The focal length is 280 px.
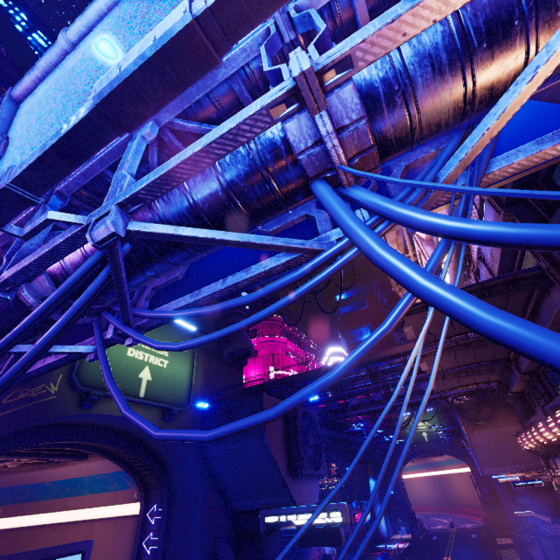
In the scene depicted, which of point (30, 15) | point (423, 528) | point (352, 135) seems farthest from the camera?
point (30, 15)

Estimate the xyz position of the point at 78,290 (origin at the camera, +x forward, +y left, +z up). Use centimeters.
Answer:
(444, 320, -17)

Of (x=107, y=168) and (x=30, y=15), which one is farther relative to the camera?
(x=30, y=15)

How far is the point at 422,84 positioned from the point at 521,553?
51653 millimetres

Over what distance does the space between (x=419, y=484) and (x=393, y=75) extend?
102758 millimetres

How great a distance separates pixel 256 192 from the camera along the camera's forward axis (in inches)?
129

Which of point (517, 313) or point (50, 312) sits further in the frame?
point (517, 313)

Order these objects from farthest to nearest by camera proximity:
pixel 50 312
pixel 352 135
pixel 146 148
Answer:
pixel 146 148, pixel 50 312, pixel 352 135

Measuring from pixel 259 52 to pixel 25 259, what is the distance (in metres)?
4.26

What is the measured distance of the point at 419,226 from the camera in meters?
2.51

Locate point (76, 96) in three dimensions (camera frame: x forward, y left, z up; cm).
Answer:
(302, 219, 198)

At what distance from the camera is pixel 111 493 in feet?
67.4

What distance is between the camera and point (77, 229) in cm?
330

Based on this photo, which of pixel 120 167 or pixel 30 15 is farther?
pixel 30 15

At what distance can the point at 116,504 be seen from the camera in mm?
20234

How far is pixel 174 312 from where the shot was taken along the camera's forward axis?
170 inches

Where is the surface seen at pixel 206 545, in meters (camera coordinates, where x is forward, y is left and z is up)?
(16.50, 4.36, -15.65)

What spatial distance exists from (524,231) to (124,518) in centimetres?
2768

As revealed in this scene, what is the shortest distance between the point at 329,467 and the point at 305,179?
6403cm

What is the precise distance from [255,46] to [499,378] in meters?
22.3

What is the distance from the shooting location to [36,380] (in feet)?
40.1

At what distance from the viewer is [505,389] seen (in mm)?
18453

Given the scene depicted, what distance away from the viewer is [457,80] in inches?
100.0
